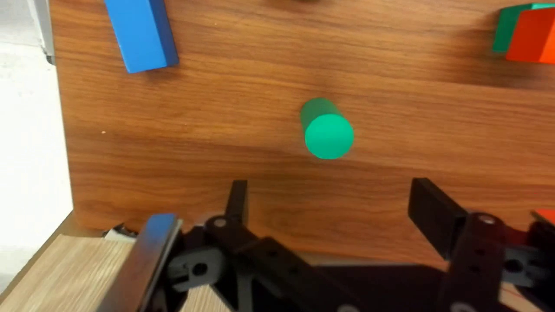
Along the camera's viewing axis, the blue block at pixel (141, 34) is 8.1 in out.
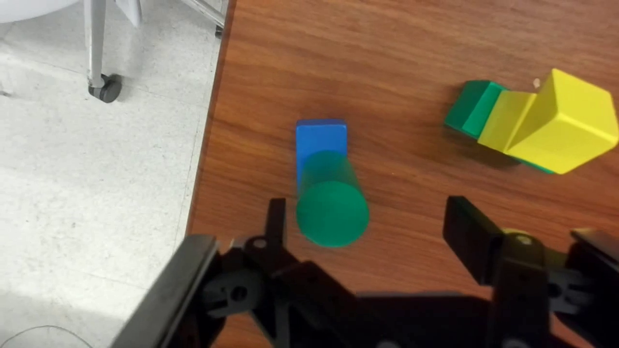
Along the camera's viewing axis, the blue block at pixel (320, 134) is 7.6 in out.
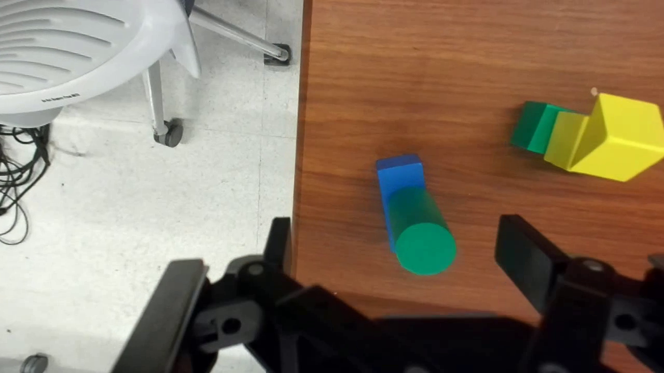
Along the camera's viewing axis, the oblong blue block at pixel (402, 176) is 9.4 in out.
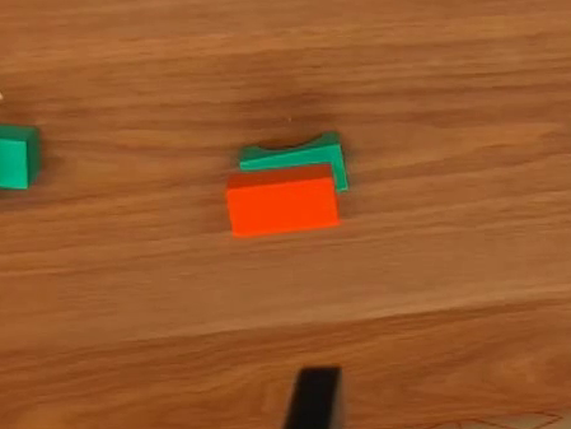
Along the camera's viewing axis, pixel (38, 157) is 23.1 in out.
